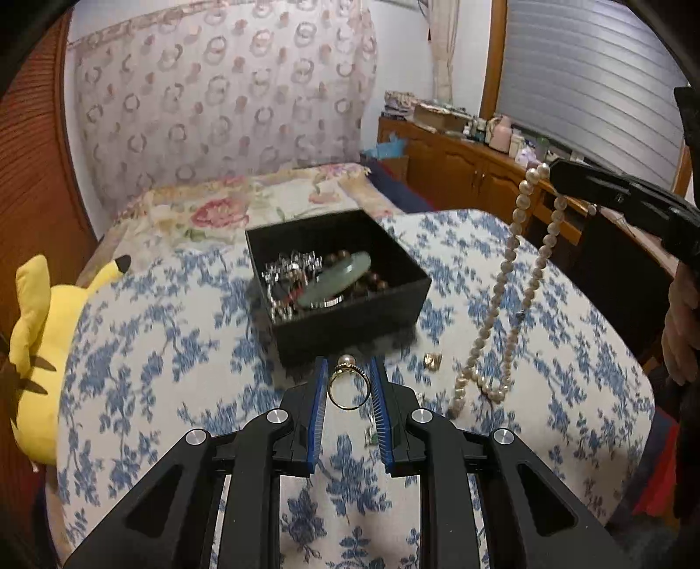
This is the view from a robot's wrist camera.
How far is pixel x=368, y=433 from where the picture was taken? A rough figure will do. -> The depth is 173 millimeters.
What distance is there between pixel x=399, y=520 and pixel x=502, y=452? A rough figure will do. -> Best guess: 123 millimeters.
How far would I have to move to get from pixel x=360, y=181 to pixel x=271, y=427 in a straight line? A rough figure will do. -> It's about 1303 millimeters.
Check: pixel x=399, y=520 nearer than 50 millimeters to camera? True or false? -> False.
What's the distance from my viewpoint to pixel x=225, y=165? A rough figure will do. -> Roughly 1680 millimeters.
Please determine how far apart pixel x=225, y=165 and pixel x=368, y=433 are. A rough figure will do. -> Best guess: 2083 millimeters.
